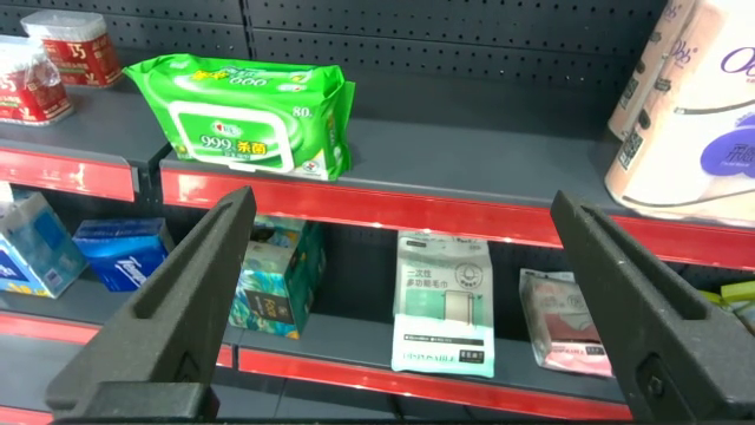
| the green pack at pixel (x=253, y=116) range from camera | 12.8 in |
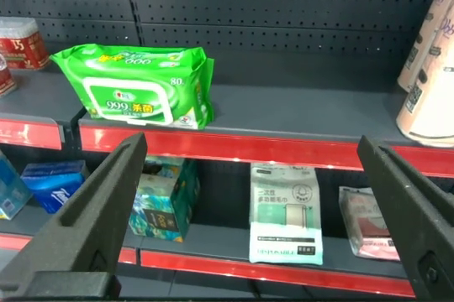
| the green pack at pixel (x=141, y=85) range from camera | 12.7 in |
